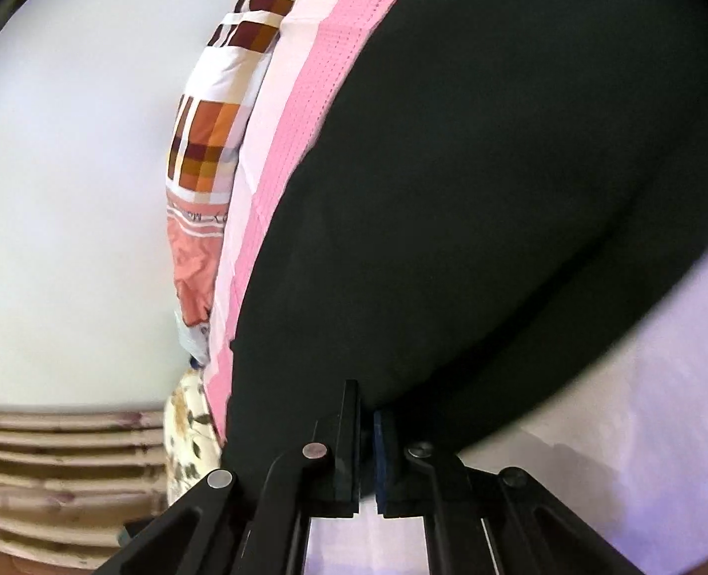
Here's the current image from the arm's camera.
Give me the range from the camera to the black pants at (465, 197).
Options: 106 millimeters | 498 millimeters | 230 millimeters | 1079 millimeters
106 millimeters

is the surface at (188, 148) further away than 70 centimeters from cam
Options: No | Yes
No

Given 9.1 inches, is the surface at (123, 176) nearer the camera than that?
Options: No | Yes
No

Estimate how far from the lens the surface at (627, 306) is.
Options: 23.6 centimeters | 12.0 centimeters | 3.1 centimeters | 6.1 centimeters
6.1 centimeters

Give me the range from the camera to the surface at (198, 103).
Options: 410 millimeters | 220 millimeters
410 millimeters

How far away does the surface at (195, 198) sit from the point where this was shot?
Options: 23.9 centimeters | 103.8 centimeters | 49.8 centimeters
49.8 centimeters

